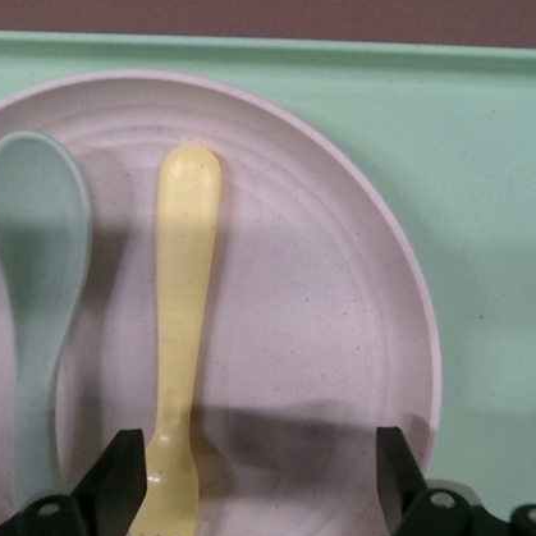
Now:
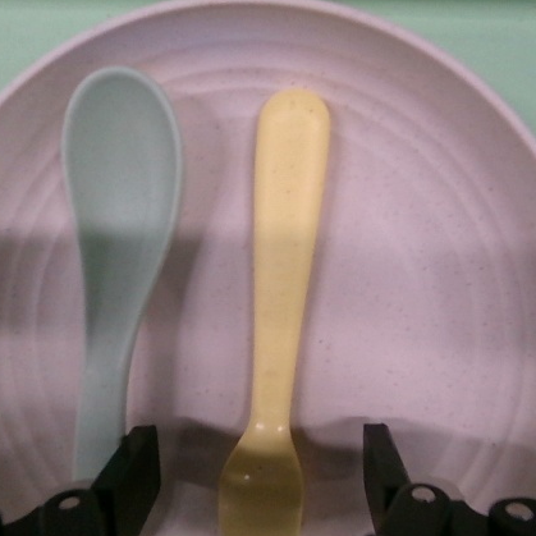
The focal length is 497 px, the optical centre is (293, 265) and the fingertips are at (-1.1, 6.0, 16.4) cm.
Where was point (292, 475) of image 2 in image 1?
[189, 477]
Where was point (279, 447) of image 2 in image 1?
[178, 453]
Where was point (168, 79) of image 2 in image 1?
[80, 135]
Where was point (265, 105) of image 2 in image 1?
[165, 159]
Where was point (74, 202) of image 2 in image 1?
out of view
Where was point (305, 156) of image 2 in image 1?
[197, 204]
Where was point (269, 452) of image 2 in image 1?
[169, 458]
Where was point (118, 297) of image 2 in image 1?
[43, 327]
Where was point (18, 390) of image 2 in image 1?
out of view
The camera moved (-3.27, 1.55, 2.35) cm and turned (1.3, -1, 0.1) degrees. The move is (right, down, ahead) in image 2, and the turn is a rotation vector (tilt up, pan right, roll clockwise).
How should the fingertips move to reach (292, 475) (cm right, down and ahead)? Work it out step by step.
Same point in image 1: (189, 477)
Lens distortion: small
With the camera's turn undone = (189, 477) rotated by (-1.3, 1, -0.1) degrees = (197, 490)
Shift in x = 197 - 292 = -95 px
Pixels from centre = 197 - 293 = -96 px
Depth = (focal length * move right - pixels from centre * move ahead) / shift = (497 * (-3.27) - (-96) * 2.35) / (-95) = (-1625.19 - (-225.6)) / (-95) = -1399.59 / (-95) = 14.7 cm
Right of the camera = (x - centre x) * depth / focal length = (292 - 293) * 14.7 / 497 = 0.0 cm
Down from the camera = (y - centre y) * depth / focal length = (475 - 265) * 14.7 / 497 = 6.2 cm
Offset = (right, down, depth) - fingertips = (0.0, 6.2, 14.7) - (-1.1, 6.0, 16.4) = (1.1, 0.2, -1.7) cm
Would the fingertips close on that exact spot? yes
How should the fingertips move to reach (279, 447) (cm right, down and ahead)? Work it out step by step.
Same point in image 1: (178, 453)
Lens distortion: small
With the camera's turn undone = (178, 453) rotated by (-1.3, 1, -0.1) degrees = (186, 465)
Shift in x = 186 - 279 = -93 px
Pixels from centre = 186 - 293 = -107 px
Depth = (focal length * move right - pixels from centre * move ahead) / shift = (497 * (-3.27) - (-107) * 2.35) / (-93) = (-1625.19 - (-251.45)) / (-93) = -1373.74 / (-93) = 14.8 cm
Right of the camera = (x - centre x) * depth / focal length = (279 - 293) * 14.8 / 497 = -0.4 cm
Down from the camera = (y - centre y) * depth / focal length = (447 - 265) * 14.8 / 497 = 5.4 cm
Offset = (right, down, depth) - fingertips = (-0.4, 5.4, 14.8) - (-1.1, 6.0, 16.4) = (0.7, -0.6, -1.6) cm
Would the fingertips close on that exact spot? yes
